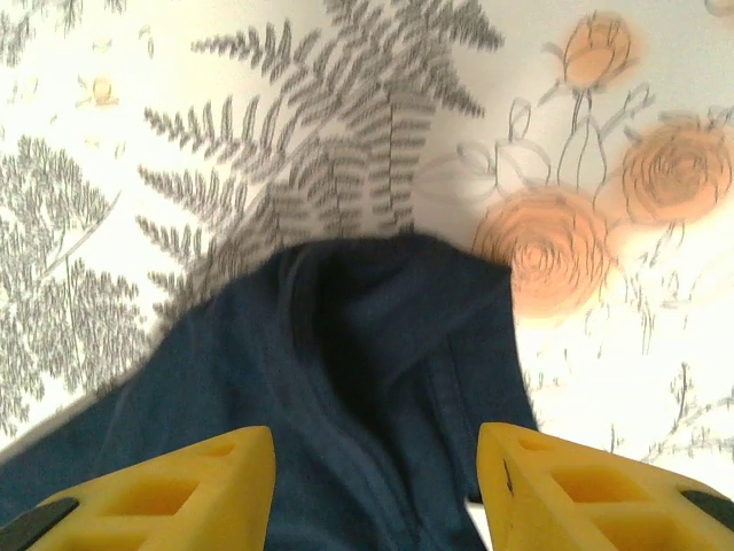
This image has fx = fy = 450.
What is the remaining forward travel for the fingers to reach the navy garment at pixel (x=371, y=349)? approximately 0.049 meters
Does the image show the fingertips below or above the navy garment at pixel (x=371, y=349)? below
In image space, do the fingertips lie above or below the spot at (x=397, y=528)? above
